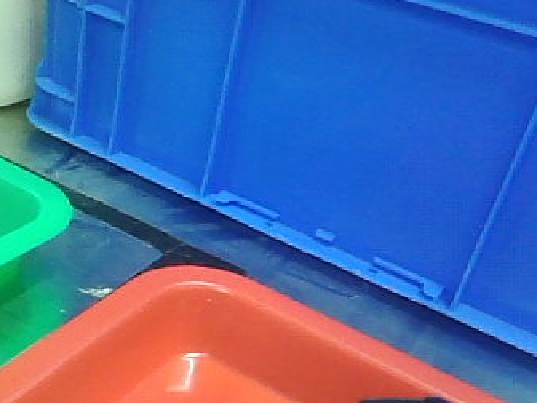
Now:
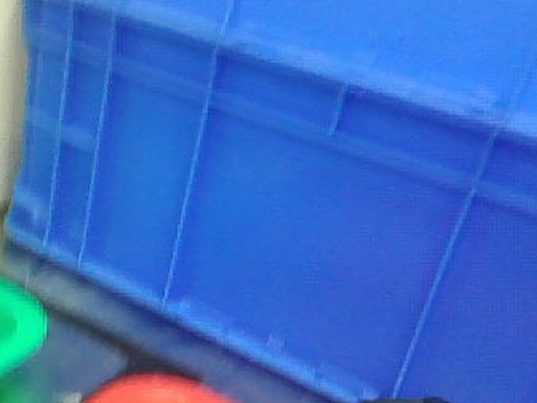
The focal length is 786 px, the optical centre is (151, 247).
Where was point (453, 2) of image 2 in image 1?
out of view
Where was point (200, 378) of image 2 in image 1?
[242, 271]
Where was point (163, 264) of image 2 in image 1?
[201, 151]
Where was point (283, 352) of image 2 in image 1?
[334, 245]
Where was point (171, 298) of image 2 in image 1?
[210, 188]
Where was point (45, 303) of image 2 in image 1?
[70, 191]
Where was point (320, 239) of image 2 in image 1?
[380, 112]
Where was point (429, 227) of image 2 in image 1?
[511, 92]
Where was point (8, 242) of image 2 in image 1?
[32, 133]
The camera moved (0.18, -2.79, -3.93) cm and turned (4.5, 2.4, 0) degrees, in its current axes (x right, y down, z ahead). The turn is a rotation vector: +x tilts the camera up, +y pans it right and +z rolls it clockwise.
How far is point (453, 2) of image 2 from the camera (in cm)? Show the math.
Same point in image 1: out of view, so can't triangulate
Estimated depth: about 33.6 cm
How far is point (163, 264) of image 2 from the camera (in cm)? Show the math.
Same point in image 1: (201, 151)
Lens distortion: small
With the camera's turn undone = (201, 151) rotated by (-4.5, -2.4, 0) degrees = (168, 213)
Shift in y = 213 - 264 = -51 px
Pixels from centre = 213 - 247 = -34 px
Depth = (focal length * move down - pixels from centre * move ahead) / shift = (786 * (-2.79) - (-34) * (-3.93)) / (-51) = (-2192.94 - 133.62) / (-51) = -2326.56 / (-51) = 45.6 cm
